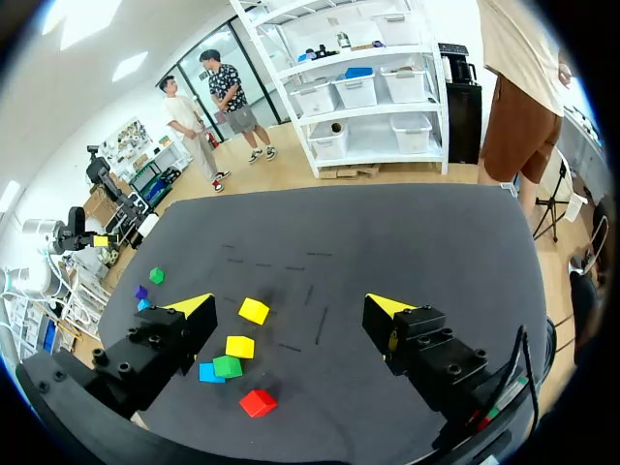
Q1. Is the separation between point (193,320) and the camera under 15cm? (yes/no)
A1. yes

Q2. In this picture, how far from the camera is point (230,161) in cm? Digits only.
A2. 309.1

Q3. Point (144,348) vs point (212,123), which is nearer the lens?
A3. point (144,348)

